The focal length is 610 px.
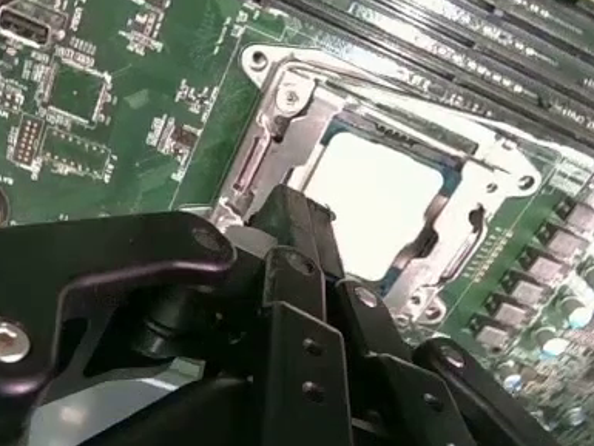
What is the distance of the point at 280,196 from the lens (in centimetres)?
15.9

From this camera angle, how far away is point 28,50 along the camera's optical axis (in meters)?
0.172

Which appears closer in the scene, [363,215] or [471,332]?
[363,215]

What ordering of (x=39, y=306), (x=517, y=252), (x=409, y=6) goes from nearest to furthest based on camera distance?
(x=39, y=306)
(x=409, y=6)
(x=517, y=252)

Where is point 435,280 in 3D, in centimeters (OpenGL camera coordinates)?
(4.7, -2.0, -21.2)

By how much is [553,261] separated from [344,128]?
8.6 centimetres

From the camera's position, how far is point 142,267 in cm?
9.4

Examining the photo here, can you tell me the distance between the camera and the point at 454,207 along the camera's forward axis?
19.8 centimetres

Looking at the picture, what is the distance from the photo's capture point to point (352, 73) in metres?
0.181

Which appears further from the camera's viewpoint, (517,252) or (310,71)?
(517,252)

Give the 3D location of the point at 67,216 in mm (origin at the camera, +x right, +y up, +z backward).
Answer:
(-76, 2, -196)

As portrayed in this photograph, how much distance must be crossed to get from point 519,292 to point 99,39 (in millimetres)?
159

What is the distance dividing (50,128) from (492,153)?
0.137 m

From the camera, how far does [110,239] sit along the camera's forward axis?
3.76 inches

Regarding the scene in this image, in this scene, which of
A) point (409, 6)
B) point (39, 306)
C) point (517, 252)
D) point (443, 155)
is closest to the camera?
point (39, 306)

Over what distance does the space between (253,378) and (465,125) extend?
131 millimetres

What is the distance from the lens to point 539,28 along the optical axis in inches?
7.07

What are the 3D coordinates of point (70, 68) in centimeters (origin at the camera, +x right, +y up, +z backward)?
(-6.6, 4.5, -17.5)

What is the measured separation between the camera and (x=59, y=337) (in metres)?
0.072

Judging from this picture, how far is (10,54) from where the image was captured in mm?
172

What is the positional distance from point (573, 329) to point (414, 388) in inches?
6.35

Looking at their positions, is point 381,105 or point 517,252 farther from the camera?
point 517,252

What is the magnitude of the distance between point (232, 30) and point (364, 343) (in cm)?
10.5
